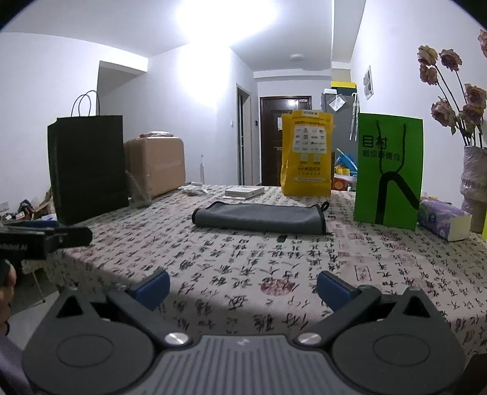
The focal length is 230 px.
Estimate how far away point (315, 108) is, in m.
4.325
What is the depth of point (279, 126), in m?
4.704
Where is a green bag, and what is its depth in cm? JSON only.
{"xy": [389, 166], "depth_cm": 43.8}
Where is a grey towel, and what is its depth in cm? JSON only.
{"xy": [240, 217], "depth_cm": 48.4}
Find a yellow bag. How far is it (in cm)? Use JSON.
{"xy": [306, 131], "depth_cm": 69.4}
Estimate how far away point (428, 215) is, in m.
0.420
